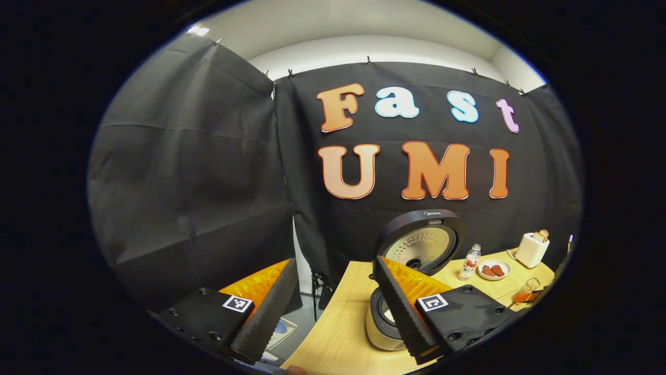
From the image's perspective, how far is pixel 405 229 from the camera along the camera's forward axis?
0.299 meters

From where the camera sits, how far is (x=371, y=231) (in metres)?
0.871

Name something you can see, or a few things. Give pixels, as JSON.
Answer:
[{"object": "rice cooker", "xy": [381, 326]}, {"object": "wooden table", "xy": [338, 334]}]

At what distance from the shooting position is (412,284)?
0.089 meters

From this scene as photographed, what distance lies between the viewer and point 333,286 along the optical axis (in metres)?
1.108

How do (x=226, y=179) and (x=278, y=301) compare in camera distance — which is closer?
(x=278, y=301)

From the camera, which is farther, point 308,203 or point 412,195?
point 308,203

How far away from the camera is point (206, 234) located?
0.445 metres

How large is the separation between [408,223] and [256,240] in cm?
66.7

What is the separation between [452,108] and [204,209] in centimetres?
127.3

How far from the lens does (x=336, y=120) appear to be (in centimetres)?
85.5

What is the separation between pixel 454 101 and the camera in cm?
62.2

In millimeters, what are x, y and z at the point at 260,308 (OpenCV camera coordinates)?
(-41, 77, 65)

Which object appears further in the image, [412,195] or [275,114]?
[275,114]

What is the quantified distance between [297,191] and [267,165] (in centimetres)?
25.5

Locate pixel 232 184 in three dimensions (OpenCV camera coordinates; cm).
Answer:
(-42.5, -2.1, 61.4)

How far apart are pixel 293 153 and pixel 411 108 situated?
2.448 ft

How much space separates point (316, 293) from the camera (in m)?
1.169
